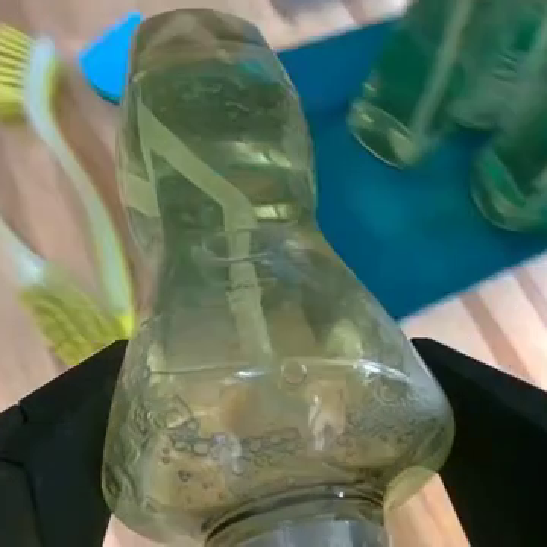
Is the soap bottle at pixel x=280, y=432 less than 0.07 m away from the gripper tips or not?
Yep
